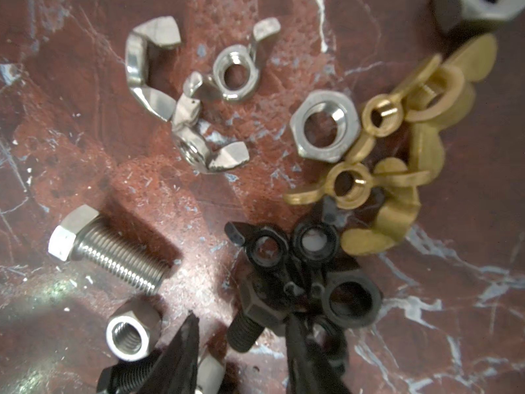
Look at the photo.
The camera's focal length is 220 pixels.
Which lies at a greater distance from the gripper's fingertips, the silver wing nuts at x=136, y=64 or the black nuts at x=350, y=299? silver wing nuts
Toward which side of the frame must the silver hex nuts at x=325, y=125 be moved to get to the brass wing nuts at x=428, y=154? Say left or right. right
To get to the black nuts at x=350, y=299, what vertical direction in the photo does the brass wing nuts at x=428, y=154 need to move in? down
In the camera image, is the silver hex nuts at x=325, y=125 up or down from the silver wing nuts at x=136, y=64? down
